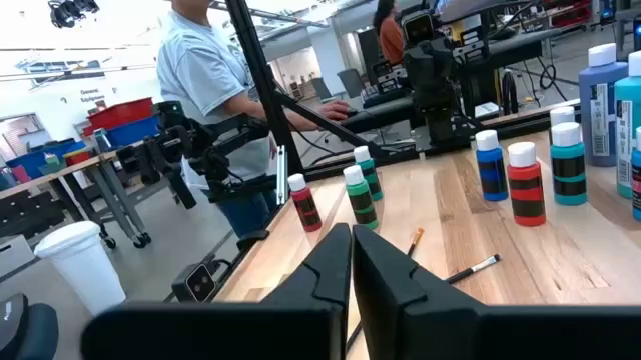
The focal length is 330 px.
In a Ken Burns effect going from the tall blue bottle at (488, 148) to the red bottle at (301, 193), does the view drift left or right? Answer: left
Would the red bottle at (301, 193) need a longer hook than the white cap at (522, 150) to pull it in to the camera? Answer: yes
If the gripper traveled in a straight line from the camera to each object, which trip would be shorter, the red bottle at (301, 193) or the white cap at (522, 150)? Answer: the white cap
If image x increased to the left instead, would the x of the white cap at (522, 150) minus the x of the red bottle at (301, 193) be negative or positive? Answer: negative
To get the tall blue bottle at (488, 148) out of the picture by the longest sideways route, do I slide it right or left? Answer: left
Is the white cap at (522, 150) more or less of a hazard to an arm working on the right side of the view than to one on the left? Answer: more
